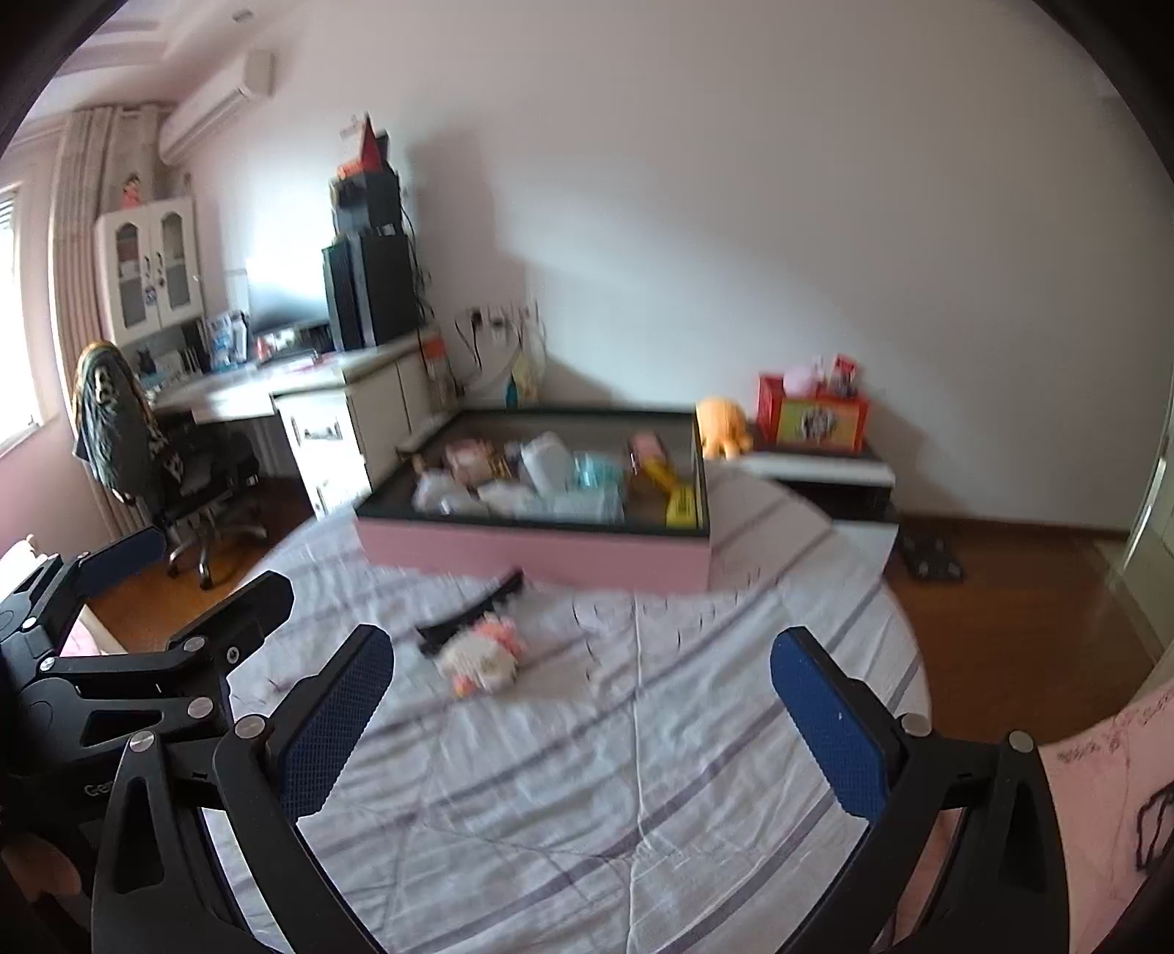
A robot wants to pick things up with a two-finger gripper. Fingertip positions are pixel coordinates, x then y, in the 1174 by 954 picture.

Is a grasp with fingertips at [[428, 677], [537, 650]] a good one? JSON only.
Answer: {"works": true}

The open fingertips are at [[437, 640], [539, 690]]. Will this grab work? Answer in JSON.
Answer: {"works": false, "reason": "blocked"}

